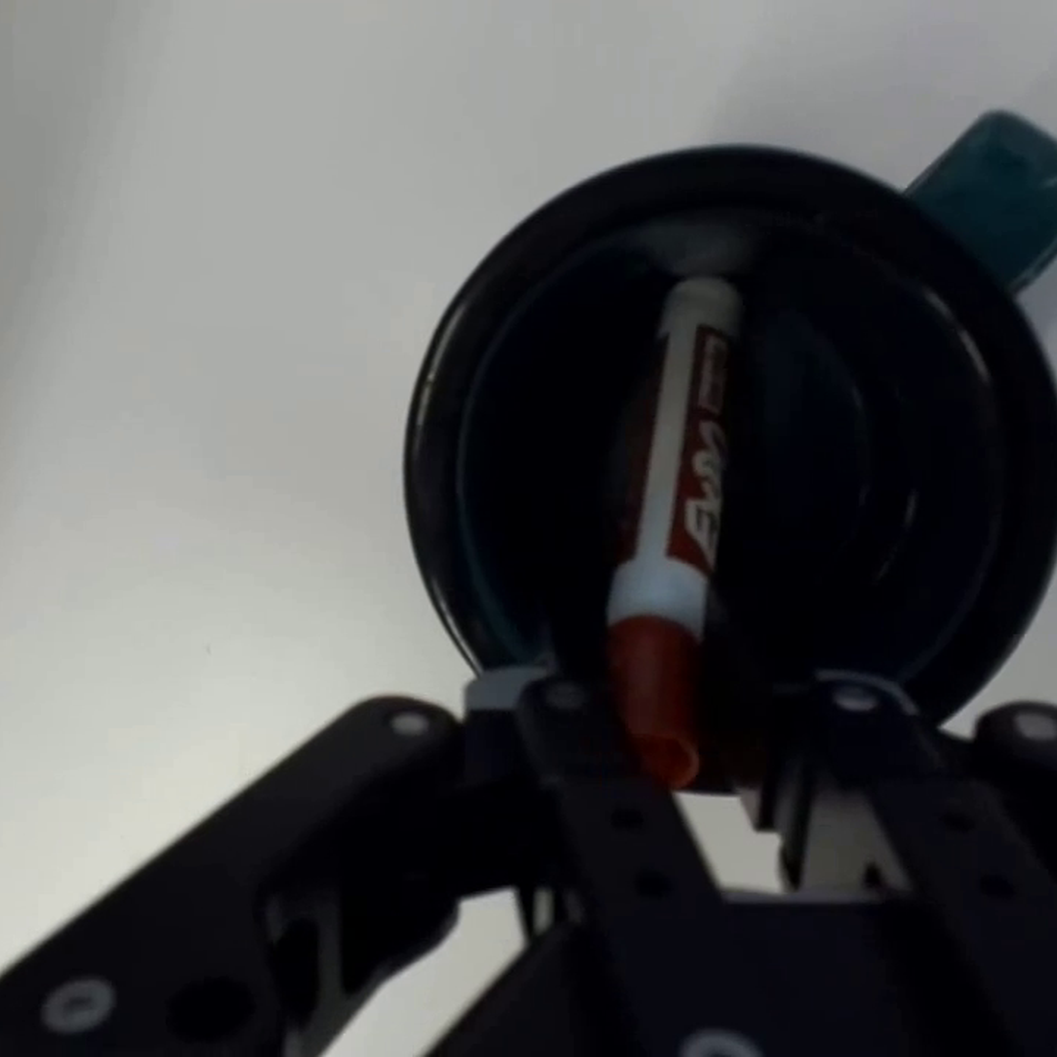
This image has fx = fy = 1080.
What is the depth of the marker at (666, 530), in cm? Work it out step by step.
True size ≈ 1.6 cm
Opposite edges: (623, 526), (718, 535)
Size in the image = √((718 - 623)² + (535 - 526)²) = 95 px
Depth = focal length · true size / size in the image = 1080 · 1.6 / 95 = 18.2 cm
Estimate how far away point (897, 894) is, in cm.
9.2
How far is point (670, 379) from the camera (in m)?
0.20
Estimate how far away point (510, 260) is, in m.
0.17
